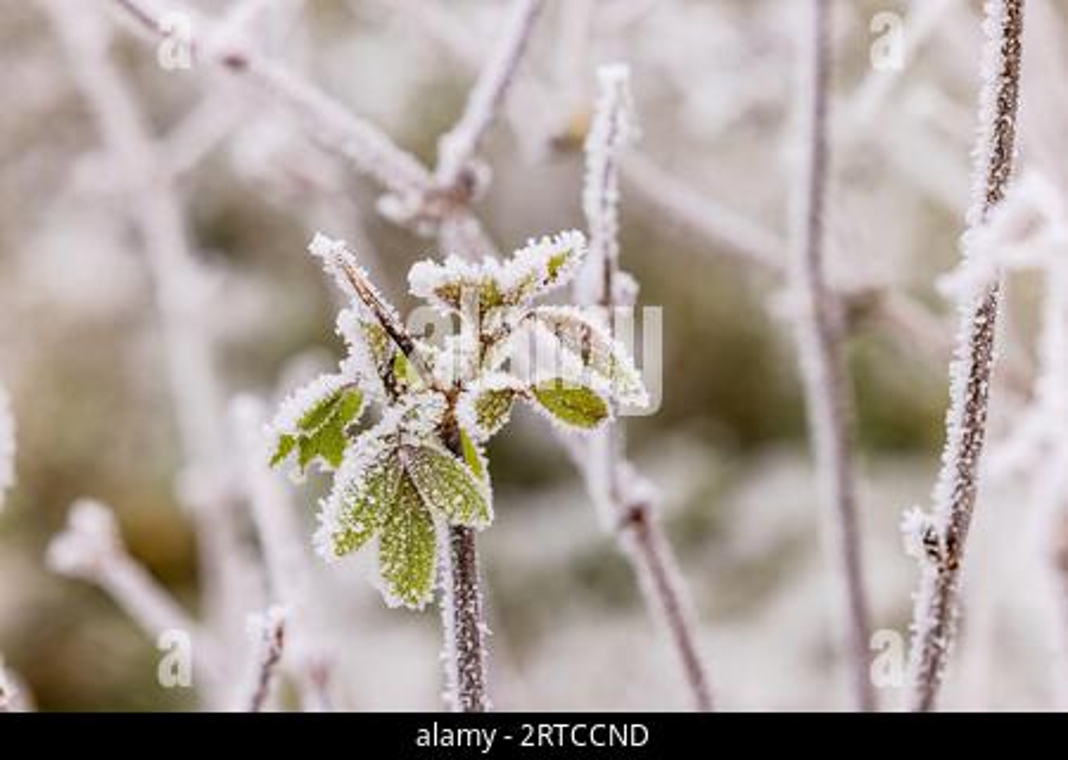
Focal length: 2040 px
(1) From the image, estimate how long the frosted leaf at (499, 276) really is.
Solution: 2.5 centimeters
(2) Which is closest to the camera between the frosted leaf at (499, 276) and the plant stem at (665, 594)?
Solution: the frosted leaf
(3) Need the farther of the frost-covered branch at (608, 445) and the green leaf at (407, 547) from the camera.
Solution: the frost-covered branch
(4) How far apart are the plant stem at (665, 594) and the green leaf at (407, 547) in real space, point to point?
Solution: 10.0 centimeters
